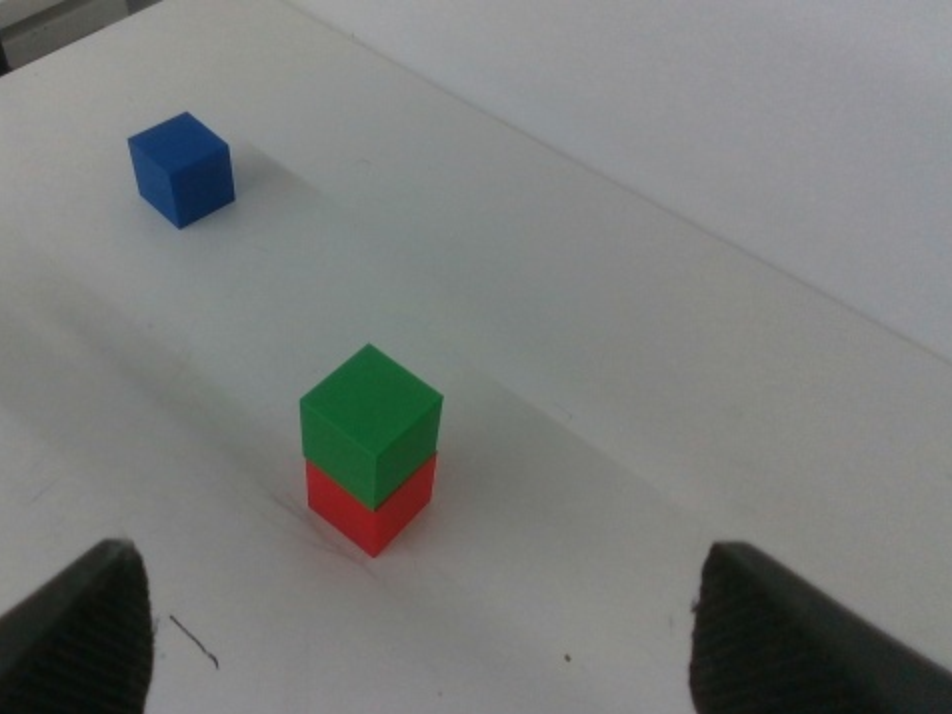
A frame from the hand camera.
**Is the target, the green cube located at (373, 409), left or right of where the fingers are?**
left

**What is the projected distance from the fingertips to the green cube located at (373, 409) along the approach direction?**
11.8 inches

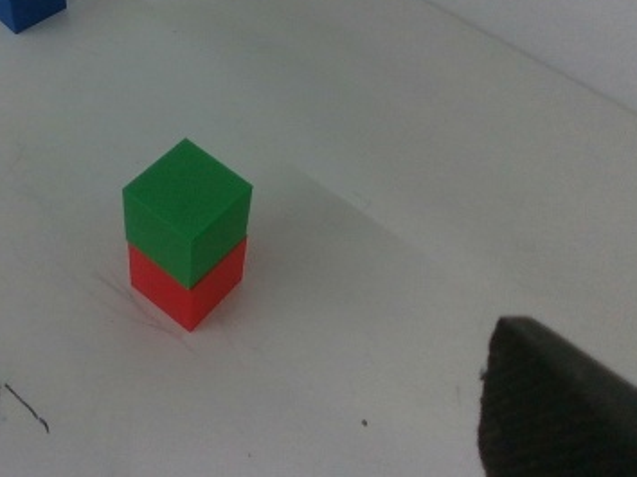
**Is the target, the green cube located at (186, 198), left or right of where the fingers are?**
left

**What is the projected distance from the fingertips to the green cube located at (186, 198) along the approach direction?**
11.7 inches

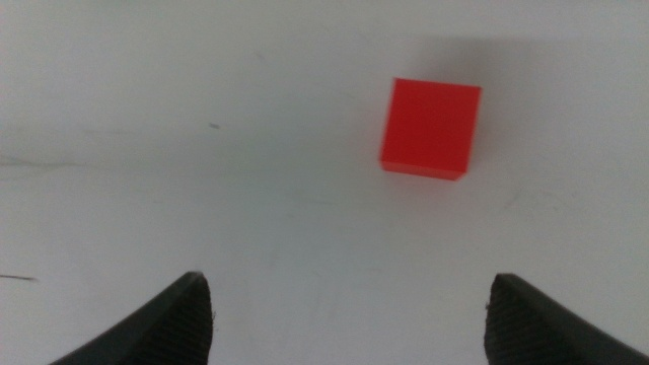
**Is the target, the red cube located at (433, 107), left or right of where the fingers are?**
right

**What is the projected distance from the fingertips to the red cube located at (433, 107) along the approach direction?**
6.2 inches

